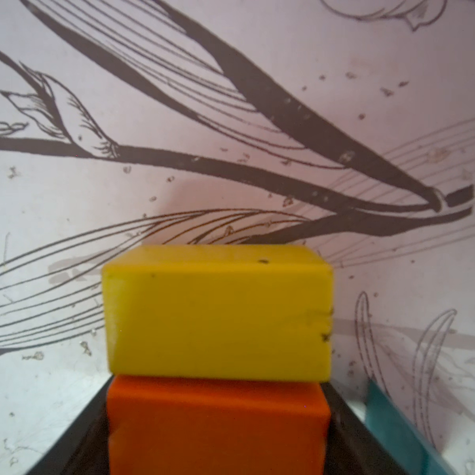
<question>After turning the picture upside down, would the yellow block at pixel (x=217, y=313) end up nearer the top edge than the orange block at pixel (x=217, y=424)?</question>
<answer>no</answer>
<question>Which of the yellow block at pixel (x=217, y=313) or the orange block at pixel (x=217, y=424) has the larger y coordinate if y increases downward in the image?</question>
<answer>the orange block</answer>
